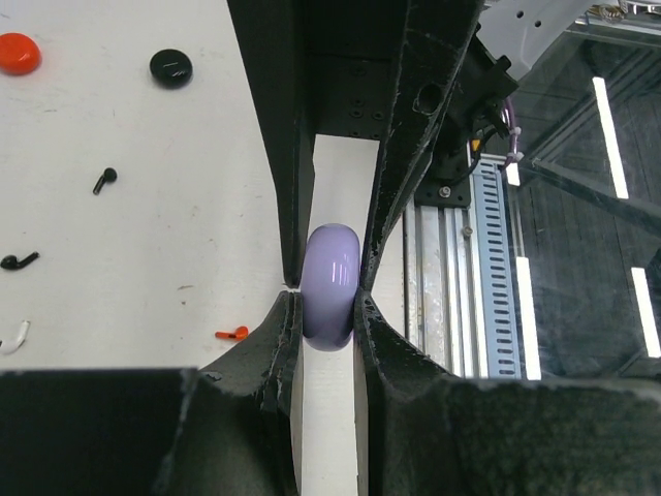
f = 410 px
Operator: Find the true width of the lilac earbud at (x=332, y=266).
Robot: 1.9 cm.
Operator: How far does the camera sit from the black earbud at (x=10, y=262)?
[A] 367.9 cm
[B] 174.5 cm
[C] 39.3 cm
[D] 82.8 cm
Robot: [C]
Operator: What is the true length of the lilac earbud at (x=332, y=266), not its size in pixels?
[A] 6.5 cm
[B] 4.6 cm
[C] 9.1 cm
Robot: [B]
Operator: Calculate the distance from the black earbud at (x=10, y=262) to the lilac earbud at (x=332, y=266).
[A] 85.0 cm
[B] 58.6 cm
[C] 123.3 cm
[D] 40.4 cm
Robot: [D]
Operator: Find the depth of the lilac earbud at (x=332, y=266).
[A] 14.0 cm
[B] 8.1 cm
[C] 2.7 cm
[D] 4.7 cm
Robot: [A]
